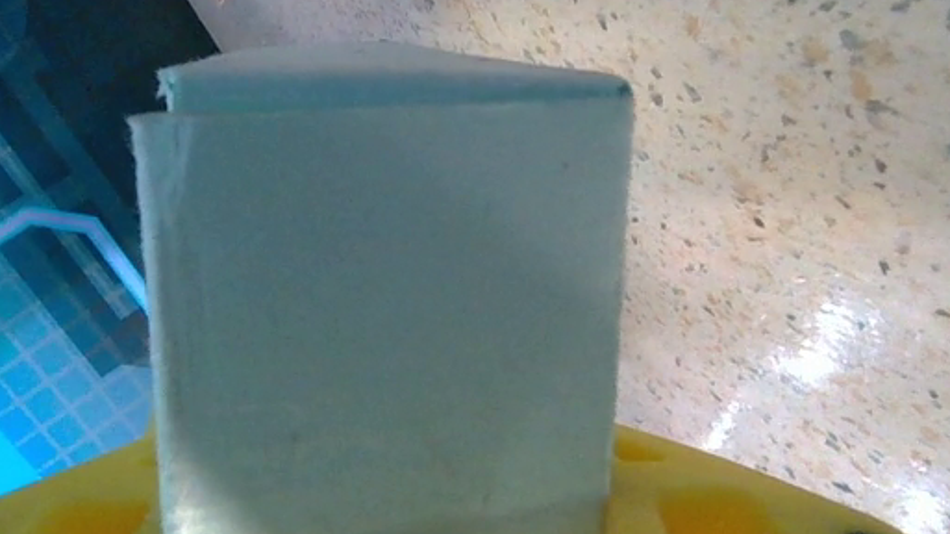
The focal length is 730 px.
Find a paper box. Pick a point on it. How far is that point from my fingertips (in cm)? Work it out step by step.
Where the fingertips would meet: at (394, 457), depth ≈ 9.3 cm
Paper box: at (382, 292), depth ≈ 5.7 cm
Forward = object depth - fingertip depth = 5.7 - 9.3 = -3.6 cm
Right of the fingertips ≈ -0.2 cm
Down from the fingertips ≈ -2.6 cm
Total distance = √(forward² + right² + down²) = √((-3.6)² + (-0.2)² + (-2.6)²) = 4.4 cm
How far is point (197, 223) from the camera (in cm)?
5.4
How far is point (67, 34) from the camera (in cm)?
72.5
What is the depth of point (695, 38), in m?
0.11
